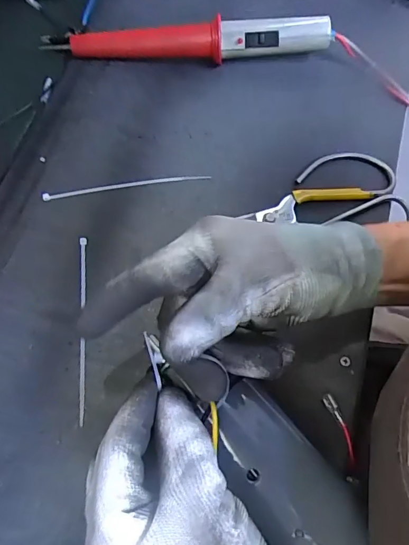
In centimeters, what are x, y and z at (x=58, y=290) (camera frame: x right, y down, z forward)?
(-11.9, 1.5, 34.2)

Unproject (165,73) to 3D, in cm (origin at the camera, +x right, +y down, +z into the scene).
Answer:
(-4.0, -20.6, 43.1)

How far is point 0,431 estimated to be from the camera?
30.4 centimetres

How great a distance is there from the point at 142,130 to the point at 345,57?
22.0 centimetres

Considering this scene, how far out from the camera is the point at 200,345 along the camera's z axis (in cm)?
21.7

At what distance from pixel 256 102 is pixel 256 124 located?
26 mm

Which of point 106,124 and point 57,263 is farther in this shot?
point 106,124

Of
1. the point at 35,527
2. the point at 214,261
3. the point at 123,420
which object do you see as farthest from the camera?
the point at 35,527

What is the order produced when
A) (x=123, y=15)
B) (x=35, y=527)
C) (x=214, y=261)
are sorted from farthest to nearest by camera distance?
1. (x=123, y=15)
2. (x=35, y=527)
3. (x=214, y=261)

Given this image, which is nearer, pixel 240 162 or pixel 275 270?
pixel 275 270

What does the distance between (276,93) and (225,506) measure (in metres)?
0.374

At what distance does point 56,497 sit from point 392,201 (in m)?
0.360

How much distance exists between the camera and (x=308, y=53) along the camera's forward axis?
42.0cm

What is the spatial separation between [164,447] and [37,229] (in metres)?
0.235

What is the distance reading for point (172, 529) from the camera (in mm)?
175

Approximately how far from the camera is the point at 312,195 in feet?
1.220

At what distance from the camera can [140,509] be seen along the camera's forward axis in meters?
0.180

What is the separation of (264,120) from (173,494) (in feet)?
1.122

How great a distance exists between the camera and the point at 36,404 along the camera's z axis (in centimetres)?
31.1

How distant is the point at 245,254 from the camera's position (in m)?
0.218

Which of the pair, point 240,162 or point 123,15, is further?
point 123,15

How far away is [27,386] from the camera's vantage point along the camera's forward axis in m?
0.316

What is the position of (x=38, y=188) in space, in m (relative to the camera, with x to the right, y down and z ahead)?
(-0.149, -0.076, 0.376)
